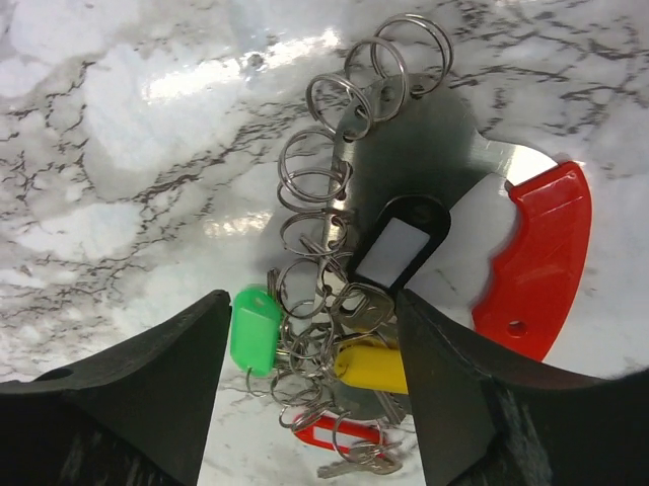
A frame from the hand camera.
Operator: In a left-right mirrored copy of the photo, which side of the yellow-tagged key located at 363,367 is the green-headed key located at 256,311 on, left or right?
Robot: right
Operator: Sweeping across the picture rightward, which of the black key tag located at 413,223 or the green-headed key located at 256,311 gets touched last?
Robot: the black key tag
Operator: Turn the image a quarter turn counterclockwise. Which of the black key tag located at 413,223 or the yellow-tagged key located at 363,367 would then be further left?
Robot: the black key tag
